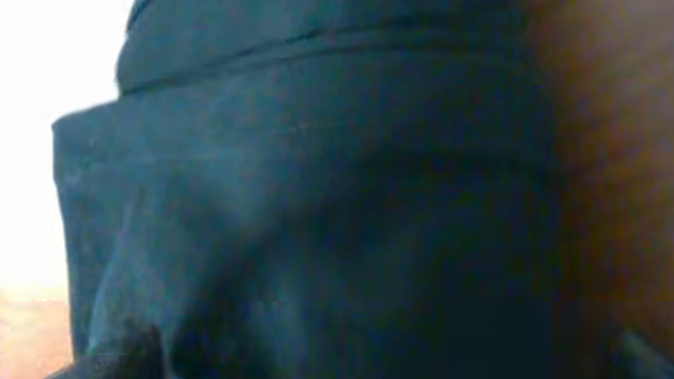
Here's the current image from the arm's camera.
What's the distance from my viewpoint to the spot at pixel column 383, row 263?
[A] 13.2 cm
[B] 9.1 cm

B

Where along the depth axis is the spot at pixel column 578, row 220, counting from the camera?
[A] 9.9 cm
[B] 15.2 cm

A

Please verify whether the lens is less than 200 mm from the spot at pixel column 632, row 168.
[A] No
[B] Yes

B

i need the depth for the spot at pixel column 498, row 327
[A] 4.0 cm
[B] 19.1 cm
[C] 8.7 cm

C

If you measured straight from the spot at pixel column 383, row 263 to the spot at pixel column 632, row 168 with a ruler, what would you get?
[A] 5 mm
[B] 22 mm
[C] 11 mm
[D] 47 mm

D

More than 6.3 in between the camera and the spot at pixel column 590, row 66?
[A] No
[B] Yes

A

